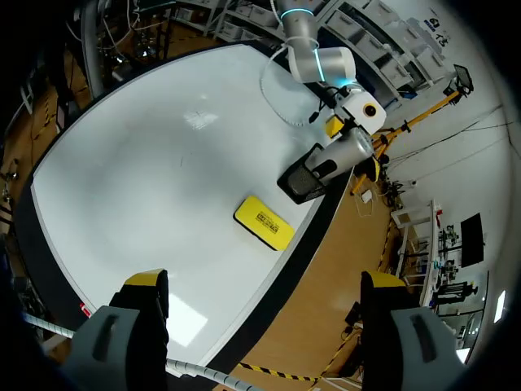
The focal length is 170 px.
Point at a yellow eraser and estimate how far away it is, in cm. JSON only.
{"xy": [252, 215], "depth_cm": 29.5}
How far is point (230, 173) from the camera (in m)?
0.321
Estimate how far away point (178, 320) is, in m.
0.207
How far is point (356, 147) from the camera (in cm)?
19.8
